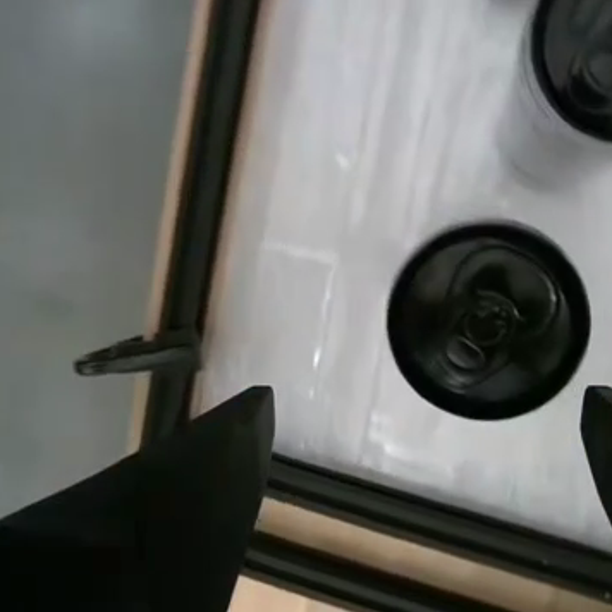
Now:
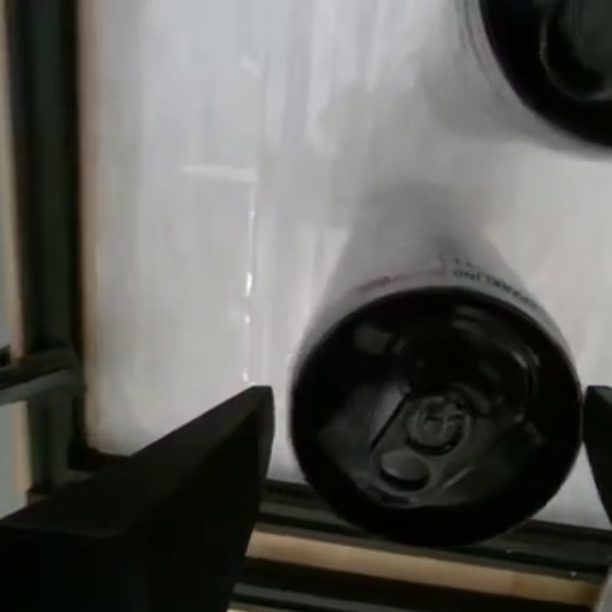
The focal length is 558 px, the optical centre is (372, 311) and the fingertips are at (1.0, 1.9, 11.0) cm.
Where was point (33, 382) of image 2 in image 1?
[163, 353]
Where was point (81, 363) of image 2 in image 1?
[199, 346]
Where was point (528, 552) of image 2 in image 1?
[564, 566]
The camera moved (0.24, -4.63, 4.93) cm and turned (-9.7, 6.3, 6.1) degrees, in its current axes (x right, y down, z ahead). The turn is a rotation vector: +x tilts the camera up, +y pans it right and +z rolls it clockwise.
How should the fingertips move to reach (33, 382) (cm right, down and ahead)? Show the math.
In image 1: (163, 353)
Lens distortion: small
With the camera's turn undone = (163, 353) rotated by (9.7, -6.3, -6.1) degrees = (91, 285)
Parallax in y = 285 - 382 = -97 px
Pixels from centre = 285 - 311 = -26 px
Depth = (focal length × move down - pixels from centre × move ahead) / parallax = (558 × (-4.63) - (-26) × 4.93) / (-97) = (-2583.54 - (-128.18)) / (-97) = -2455.36 / (-97) = 25.3 cm
Right of the camera ≈ -15.6 cm
Down from the camera ≈ 3.3 cm
Offset = (right, down, depth) - fingertips = (-15.6, 3.3, 25.3) - (1.0, 1.9, 11.0) = (-16.6, 1.4, 14.3) cm
Between the fingers? no
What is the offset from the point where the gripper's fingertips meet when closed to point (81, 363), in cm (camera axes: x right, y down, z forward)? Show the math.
In image 1: (199, 346)
Lens distortion: small
With the camera's turn undone = (199, 346) rotated by (9.7, -6.3, -6.1) degrees = (129, 273)
Parallax in y = 273 - 363 = -90 px
Pixels from centre = 273 - 311 = -38 px
Depth = (focal length × move down - pixels from centre × move ahead) / parallax = (558 × (-4.63) - (-38) × 4.93) / (-90) = (-2583.54 - (-187.34)) / (-90) = -2396.2 / (-90) = 26.6 cm
Right of the camera = (x - centre x) × depth / focal length = (81 - 372) × 26.6 / 558 = -13.9 cm
Down from the camera = (y - centre y) × depth / focal length = (363 - 311) × 26.6 / 558 = 2.5 cm
Offset = (right, down, depth) - fingertips = (-13.9, 2.5, 26.6) - (1.0, 1.9, 11.0) = (-14.9, 0.6, 15.6) cm
Between the fingers? no
